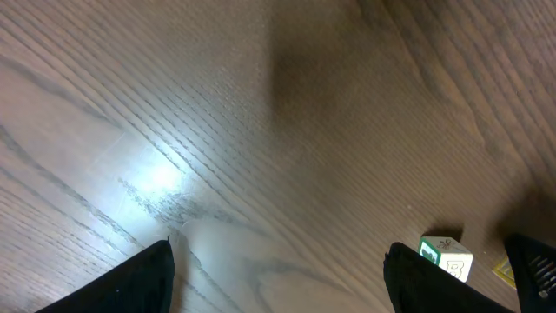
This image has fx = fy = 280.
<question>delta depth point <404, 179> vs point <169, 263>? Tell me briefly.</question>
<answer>Approximately 15.4 cm.</answer>
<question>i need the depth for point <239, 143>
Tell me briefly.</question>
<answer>Somewhere near 22.4 cm.</answer>
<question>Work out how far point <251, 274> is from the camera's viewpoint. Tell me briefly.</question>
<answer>The camera is 25.5 cm from point <251, 274>.</answer>
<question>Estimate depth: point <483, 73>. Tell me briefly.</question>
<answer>Roughly 23.2 cm from the viewpoint.</answer>
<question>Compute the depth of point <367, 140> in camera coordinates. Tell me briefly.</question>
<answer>It's about 23.6 cm away.</answer>
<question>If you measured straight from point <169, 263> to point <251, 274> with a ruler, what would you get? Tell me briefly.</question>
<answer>My estimate is 17.5 cm.</answer>
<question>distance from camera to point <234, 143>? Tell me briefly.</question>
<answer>About 22.4 cm from the camera.</answer>
